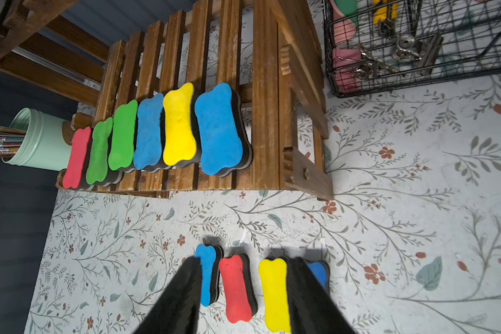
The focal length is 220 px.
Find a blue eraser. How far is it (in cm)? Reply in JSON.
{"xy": [148, 150], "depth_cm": 21.7}
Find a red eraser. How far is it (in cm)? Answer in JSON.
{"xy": [234, 265], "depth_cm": 30.0}
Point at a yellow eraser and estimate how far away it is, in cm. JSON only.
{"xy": [181, 143], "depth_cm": 19.7}
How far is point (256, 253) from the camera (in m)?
0.311
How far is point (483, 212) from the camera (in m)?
0.218
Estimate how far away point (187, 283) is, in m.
0.075
